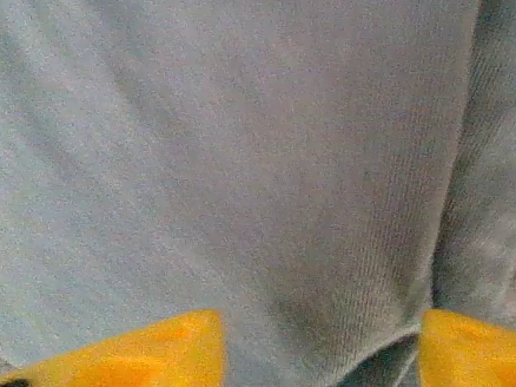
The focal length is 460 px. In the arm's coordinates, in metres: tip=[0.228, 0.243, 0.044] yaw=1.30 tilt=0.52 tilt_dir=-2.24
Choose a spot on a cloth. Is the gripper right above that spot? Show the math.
Cloth: pixel (283, 103)
Where the gripper would land: (350, 298)
Error right in the image ~ -0.018 m
Error up in the image ~ 0.044 m
Image right, in the arm's axes = (cos(yaw), sin(yaw)) = (cos(1.30), sin(1.30)) = (0.267, 0.964)
Image up, in the arm's axes = (-sin(yaw), cos(yaw)) = (-0.964, 0.267)
Move = error right * image right + error up * image up = -0.018 * (0.267, 0.964) + 0.044 * (-0.964, 0.267) = (-0.047, -0.006) m
Goal = tip + move = (0.228, 0.243) + (-0.047, -0.006) = (0.181, 0.237) m
Distance to move = sqrt((-0.047)**2 + (-0.006)**2) = 0.047 m
Lined up (within 0.02 m)? 0.047 >= 0.02, so no
